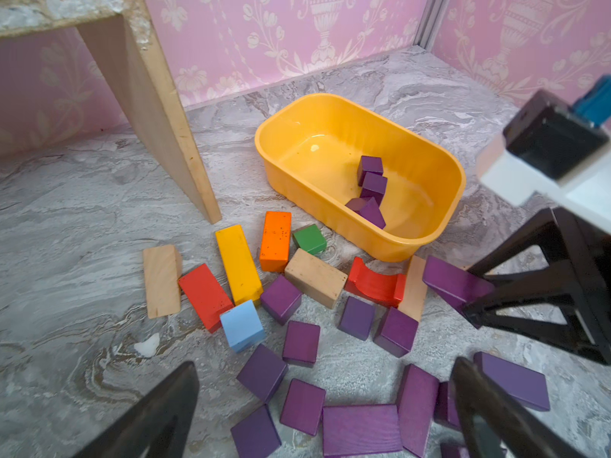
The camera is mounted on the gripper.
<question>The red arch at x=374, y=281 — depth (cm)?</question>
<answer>The red arch at x=374, y=281 has a depth from the camera of 27.7 cm.</answer>
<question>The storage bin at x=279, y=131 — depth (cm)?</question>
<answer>The storage bin at x=279, y=131 has a depth from the camera of 35.0 cm.</answer>
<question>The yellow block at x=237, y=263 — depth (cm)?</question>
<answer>The yellow block at x=237, y=263 has a depth from the camera of 28.1 cm.</answer>
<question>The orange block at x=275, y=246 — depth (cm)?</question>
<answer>The orange block at x=275, y=246 has a depth from the camera of 27.7 cm.</answer>
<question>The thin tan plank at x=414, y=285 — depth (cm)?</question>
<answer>The thin tan plank at x=414, y=285 has a depth from the camera of 27.3 cm.</answer>
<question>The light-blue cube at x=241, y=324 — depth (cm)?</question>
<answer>The light-blue cube at x=241, y=324 has a depth from the camera of 23.5 cm.</answer>
